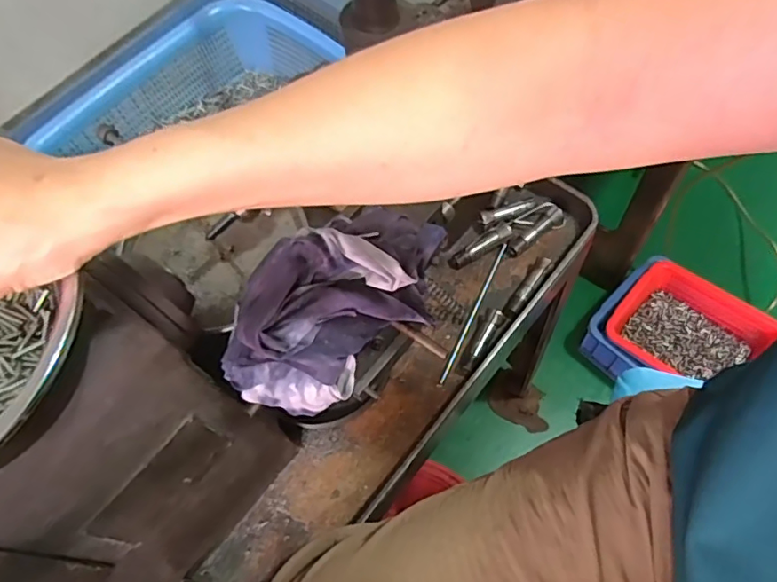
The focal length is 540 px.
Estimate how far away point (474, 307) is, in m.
0.609
